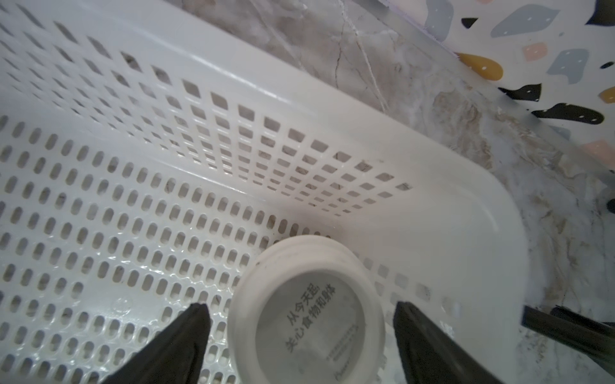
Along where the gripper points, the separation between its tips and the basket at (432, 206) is 2.1 cm.
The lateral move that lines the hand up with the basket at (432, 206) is 5.7 cm to the right.
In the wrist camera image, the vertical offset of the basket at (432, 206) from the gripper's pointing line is 3.9 cm up.
